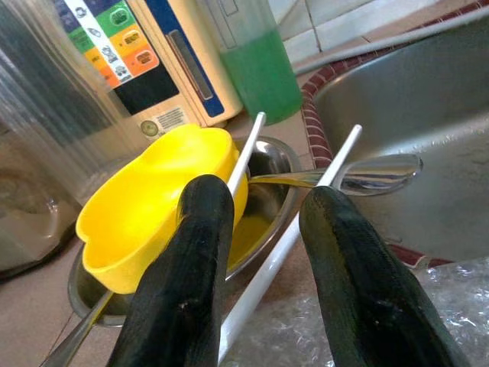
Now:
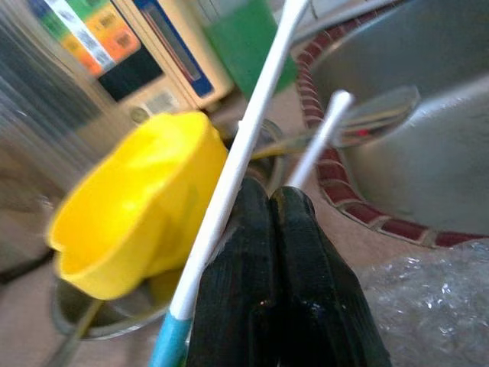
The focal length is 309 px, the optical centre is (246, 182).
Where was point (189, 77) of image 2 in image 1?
[202, 97]
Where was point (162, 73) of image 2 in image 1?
[176, 91]
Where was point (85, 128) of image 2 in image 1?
[99, 136]
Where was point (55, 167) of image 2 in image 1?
[65, 171]
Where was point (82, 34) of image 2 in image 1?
[105, 48]
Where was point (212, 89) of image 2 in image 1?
[221, 110]
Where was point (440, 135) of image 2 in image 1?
[429, 170]
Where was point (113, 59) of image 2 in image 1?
[131, 73]
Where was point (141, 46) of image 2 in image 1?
[160, 64]
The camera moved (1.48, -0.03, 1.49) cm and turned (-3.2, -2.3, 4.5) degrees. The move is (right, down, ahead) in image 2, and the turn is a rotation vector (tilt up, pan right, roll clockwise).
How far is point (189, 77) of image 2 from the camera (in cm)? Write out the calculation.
In image 1: (202, 97)
Lens distortion: small
Without the rotation = (202, 97) rotated by (3.2, 2.3, -4.5) degrees = (207, 82)
Shift in x = 207 - 189 = 18 px
Pixels from centre = 207 - 246 = -39 px
Depth = (focal length * move right - pixels from centre * move ahead) / shift = (309 * 1.48 - (-39) * 1.49) / 18 = (457.32 - (-58.11)) / 18 = 515.43 / 18 = 28.6 cm
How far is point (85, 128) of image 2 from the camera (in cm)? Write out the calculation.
In image 1: (99, 136)
Lens distortion: small
Without the rotation = (99, 136) rotated by (3.2, 2.3, -4.5) degrees = (109, 130)
Shift in x = 109 - 85 = 24 px
Pixels from centre = 109 - 246 = -137 px
Depth = (focal length * move right - pixels from centre * move ahead) / shift = (309 * 1.48 - (-137) * 1.49) / 24 = (457.32 - (-204.13)) / 24 = 661.45 / 24 = 27.6 cm
